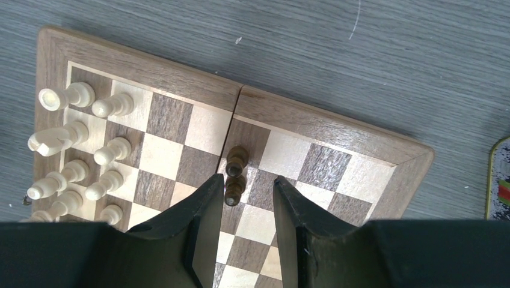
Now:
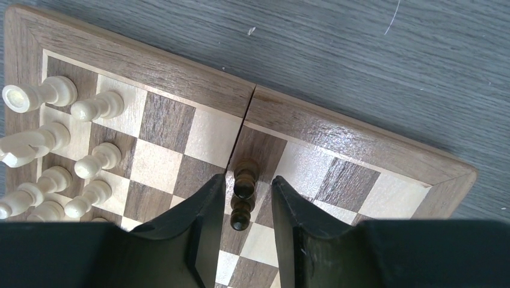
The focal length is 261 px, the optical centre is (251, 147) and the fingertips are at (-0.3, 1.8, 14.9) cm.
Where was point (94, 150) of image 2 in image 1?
[109, 143]
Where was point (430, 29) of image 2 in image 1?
[387, 34]
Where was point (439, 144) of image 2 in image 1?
[404, 131]
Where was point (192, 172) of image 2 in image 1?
[191, 160]
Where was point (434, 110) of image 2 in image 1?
[397, 101]
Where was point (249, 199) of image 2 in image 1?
[239, 179]
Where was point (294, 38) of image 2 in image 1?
[274, 45]
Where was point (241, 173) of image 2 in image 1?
[232, 157]
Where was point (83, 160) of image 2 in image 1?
[101, 150]
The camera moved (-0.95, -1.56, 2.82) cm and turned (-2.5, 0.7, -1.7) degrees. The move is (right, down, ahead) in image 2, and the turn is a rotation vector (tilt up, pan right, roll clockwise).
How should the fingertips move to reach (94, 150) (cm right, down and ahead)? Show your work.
Same point in image 1: (109, 143)
Lens distortion: small
Without the rotation = (109, 143) rotated by (2.5, -0.7, 1.7) degrees = (105, 127)
Shift in y = 127 - 150 = -23 px
Pixels from centre = 127 - 147 = -20 px
Depth = (focal length * move down - pixels from centre * move ahead) / shift = (261 * (-1.56) - (-20) * 2.82) / (-23) = (-407.16 - (-56.4)) / (-23) = -350.76 / (-23) = 15.3 cm
Right of the camera = (x - centre x) * depth / focal length = (94 - 251) * 15.3 / 261 = -9.2 cm
Down from the camera = (y - centre y) * depth / focal length = (150 - 147) * 15.3 / 261 = 0.2 cm
From the fingertips = (right, down, depth) - fingertips = (-9.2, 0.2, 15.3) - (-0.3, 1.8, 14.9) = (-8.9, -1.6, 0.4) cm
Between the fingers? no
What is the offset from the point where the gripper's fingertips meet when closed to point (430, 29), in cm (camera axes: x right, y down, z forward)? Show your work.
Same point in image 1: (387, 34)
Lens distortion: small
Without the rotation = (387, 34) rotated by (2.5, -0.7, 1.7) degrees = (389, 25)
Shift in x = 389 - 430 = -41 px
Pixels from centre = 389 - 251 = 138 px
Depth = (focal length * move right - pixels from centre * move ahead) / shift = (261 * (-0.95) - 138 * 2.82) / (-41) = (-247.95 - 389.16) / (-41) = -637.11 / (-41) = 15.5 cm
Right of the camera ~ 10.8 cm
Down from the camera ~ -7.1 cm
From the fingertips = (right, down, depth) - fingertips = (10.8, -7.1, 15.5) - (-0.3, 1.8, 14.9) = (11.1, -8.9, 0.6) cm
Between the fingers? no
